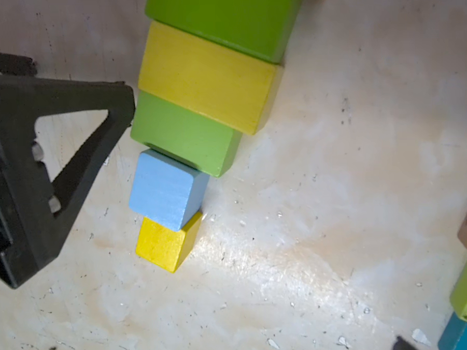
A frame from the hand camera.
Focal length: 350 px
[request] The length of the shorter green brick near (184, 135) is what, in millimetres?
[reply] 52
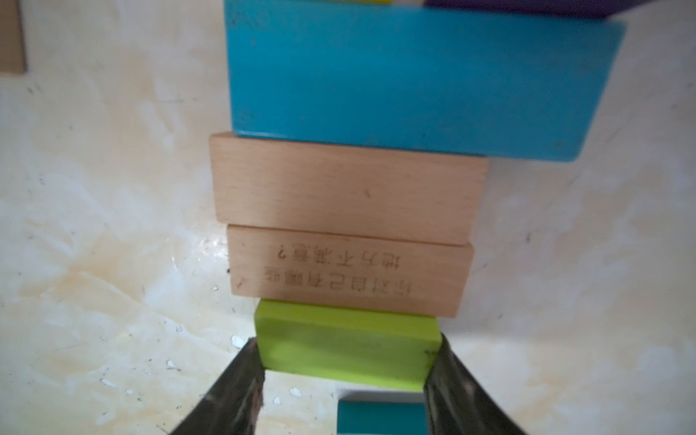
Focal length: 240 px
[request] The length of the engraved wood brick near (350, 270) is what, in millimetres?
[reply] 74
